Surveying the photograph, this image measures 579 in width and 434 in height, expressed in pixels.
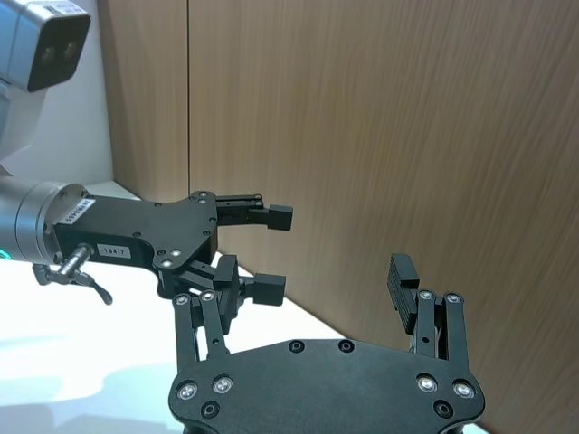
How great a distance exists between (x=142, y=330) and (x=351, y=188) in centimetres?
35.4

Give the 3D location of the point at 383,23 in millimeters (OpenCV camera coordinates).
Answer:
(96, -203, 370)

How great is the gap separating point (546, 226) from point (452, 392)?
266 mm

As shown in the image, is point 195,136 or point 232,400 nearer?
point 232,400

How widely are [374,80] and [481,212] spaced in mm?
180

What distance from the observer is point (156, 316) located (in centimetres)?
53.5

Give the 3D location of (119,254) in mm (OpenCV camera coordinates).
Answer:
(-110, 24, 227)

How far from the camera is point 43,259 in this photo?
23.1 cm

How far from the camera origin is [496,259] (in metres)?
0.34

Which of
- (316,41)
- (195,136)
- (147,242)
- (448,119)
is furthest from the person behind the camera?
(195,136)

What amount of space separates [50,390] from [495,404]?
0.50 metres

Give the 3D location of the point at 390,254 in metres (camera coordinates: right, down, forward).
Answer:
(0.118, 0.045, 0.422)

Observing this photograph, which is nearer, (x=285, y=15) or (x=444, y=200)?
(x=444, y=200)

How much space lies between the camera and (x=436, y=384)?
0.386 ft

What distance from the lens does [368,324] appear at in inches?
18.43

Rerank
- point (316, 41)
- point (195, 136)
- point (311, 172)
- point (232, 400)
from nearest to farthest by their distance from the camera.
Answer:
point (232, 400) < point (316, 41) < point (311, 172) < point (195, 136)

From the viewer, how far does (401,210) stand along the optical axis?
0.40m

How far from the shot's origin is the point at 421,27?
1.132 ft

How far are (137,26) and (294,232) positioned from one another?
0.62 meters

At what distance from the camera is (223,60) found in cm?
56.2

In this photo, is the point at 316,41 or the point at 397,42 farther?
the point at 316,41

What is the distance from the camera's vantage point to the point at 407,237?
40.2cm

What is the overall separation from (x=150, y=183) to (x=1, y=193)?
0.72 m
